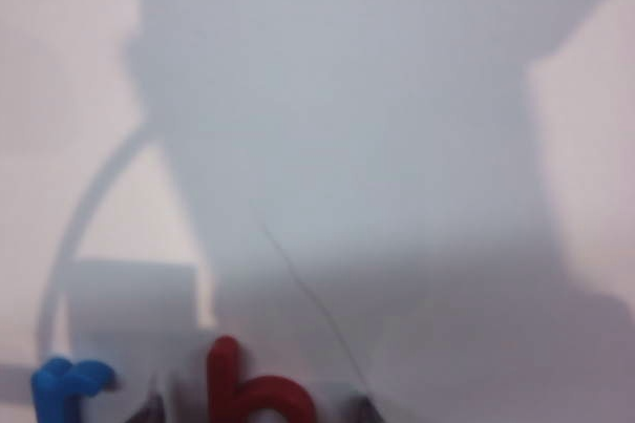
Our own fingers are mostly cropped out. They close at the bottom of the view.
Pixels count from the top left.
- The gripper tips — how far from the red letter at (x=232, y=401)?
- 0.8 centimetres.
